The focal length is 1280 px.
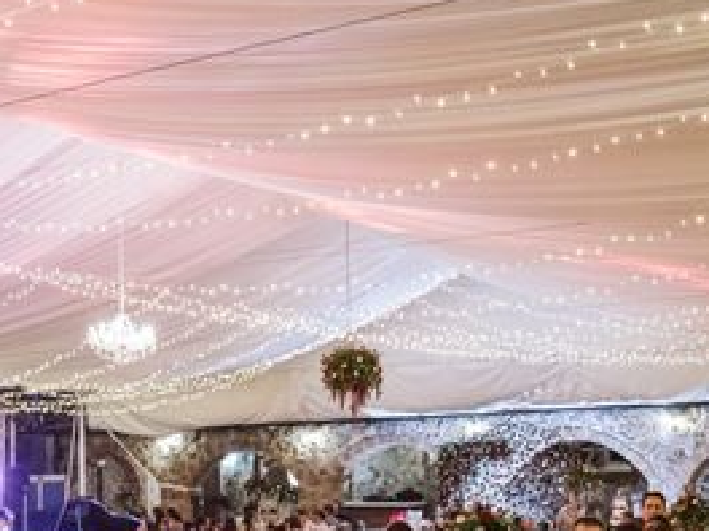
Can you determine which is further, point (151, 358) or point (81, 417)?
point (81, 417)

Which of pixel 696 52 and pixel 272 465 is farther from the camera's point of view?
pixel 272 465

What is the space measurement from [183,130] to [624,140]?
2138 millimetres

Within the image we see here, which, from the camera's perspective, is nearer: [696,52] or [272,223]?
[696,52]

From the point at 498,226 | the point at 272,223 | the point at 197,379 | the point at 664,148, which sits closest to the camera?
the point at 664,148

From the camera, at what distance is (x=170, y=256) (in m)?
12.3

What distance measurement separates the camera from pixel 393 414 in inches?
823

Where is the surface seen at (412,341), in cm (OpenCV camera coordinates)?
(79, 109, 1833)

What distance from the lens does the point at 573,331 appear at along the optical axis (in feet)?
50.9

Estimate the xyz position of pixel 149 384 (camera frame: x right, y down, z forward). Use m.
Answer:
(-3.18, 1.85, 19.67)

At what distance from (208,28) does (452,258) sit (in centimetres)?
736

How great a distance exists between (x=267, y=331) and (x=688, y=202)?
9.91 meters

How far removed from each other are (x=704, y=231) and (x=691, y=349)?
7891 millimetres

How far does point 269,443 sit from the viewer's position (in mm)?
22443

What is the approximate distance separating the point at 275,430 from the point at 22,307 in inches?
363

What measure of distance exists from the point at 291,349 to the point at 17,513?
16.1 feet

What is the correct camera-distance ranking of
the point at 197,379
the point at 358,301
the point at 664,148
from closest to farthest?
the point at 664,148, the point at 358,301, the point at 197,379

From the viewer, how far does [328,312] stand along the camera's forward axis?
1568 centimetres

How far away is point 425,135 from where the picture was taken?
629 cm

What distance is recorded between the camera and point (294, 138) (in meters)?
6.45

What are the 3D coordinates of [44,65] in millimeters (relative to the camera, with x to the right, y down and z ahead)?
(-1388, -900, 5691)

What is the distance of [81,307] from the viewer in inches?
552

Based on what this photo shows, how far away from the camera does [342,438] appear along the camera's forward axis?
71.7ft
